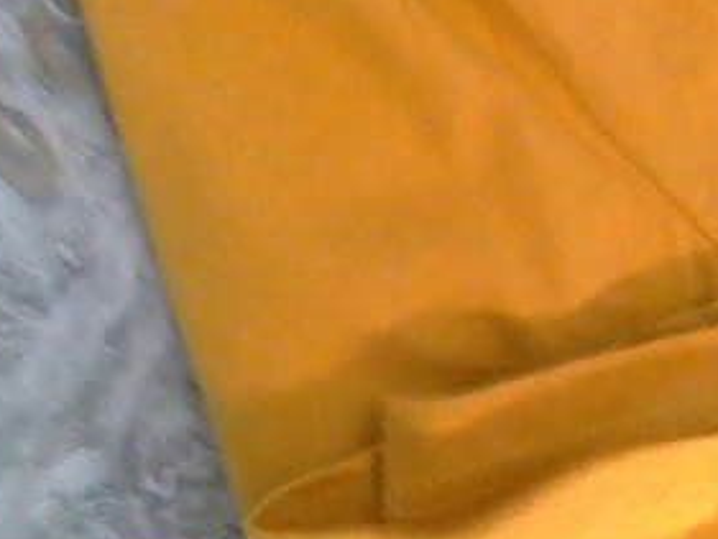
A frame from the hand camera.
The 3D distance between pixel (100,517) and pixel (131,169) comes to 64 mm.
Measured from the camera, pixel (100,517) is 195 mm away.
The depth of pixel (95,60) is 196 mm.
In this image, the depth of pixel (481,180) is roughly 206 mm.
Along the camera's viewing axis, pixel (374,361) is 200 mm out.
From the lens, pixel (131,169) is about 195 mm away.
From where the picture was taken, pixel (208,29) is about 194 mm away.
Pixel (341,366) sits 199 mm from the camera.
